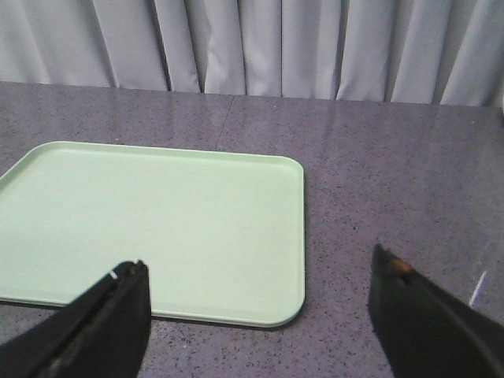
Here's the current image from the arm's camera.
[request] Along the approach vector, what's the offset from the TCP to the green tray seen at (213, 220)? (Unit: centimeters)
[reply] Something like 30.0 centimeters.
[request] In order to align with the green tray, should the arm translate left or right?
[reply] Left, as far as I can tell.
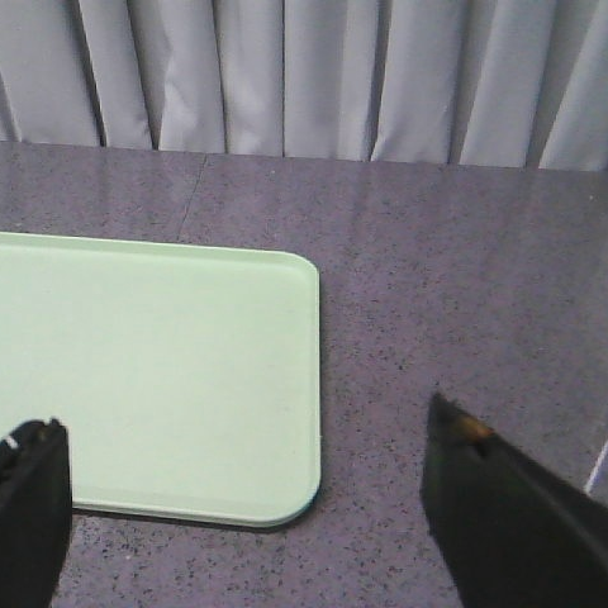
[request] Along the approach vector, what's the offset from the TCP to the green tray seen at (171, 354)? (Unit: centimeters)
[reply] Something like 30.0 centimeters.
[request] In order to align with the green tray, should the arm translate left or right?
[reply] Left, as far as I can tell.
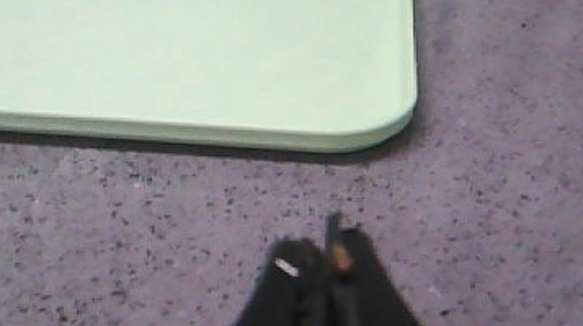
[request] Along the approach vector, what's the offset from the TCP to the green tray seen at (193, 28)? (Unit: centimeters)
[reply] Something like 27.9 centimeters.
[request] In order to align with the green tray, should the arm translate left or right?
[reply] Left, as far as I can tell.
